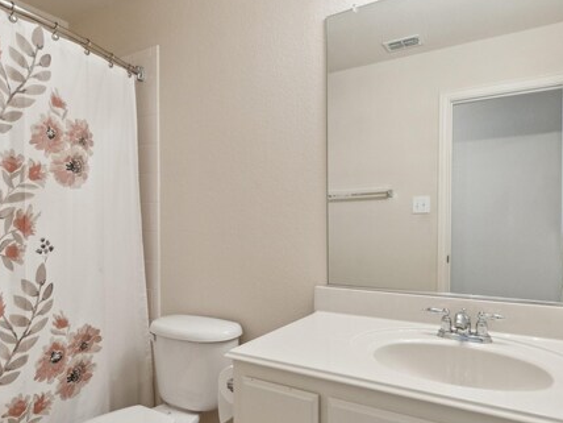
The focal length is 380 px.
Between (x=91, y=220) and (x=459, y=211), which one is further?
(x=91, y=220)

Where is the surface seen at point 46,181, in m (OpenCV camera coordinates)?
(-0.90, -0.11, 1.52)

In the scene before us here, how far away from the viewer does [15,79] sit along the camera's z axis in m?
1.45

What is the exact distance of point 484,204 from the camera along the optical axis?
1177 millimetres

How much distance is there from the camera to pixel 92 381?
1.65 m

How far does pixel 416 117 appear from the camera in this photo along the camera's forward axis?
1.29m

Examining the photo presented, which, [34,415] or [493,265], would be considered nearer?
[493,265]

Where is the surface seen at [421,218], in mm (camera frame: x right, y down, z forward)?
(491, 24, 1285)

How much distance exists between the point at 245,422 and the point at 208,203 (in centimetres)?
102

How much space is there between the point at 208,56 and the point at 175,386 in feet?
4.81

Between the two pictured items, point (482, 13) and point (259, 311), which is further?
point (259, 311)

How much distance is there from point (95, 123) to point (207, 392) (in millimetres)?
1255

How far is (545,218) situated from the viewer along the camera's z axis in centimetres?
109

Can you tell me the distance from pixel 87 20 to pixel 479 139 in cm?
226

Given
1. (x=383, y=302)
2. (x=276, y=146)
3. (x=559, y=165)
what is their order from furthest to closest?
(x=276, y=146)
(x=383, y=302)
(x=559, y=165)

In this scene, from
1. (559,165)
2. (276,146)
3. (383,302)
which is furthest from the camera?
(276,146)

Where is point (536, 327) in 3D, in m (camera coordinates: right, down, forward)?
(0.75, 0.34, 1.05)

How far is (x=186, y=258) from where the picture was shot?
184cm

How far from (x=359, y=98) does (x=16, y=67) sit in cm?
126

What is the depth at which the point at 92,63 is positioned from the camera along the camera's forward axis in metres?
1.75

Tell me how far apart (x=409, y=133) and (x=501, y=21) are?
16.7 inches

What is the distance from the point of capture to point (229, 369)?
1.30 meters

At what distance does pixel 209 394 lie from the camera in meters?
1.55
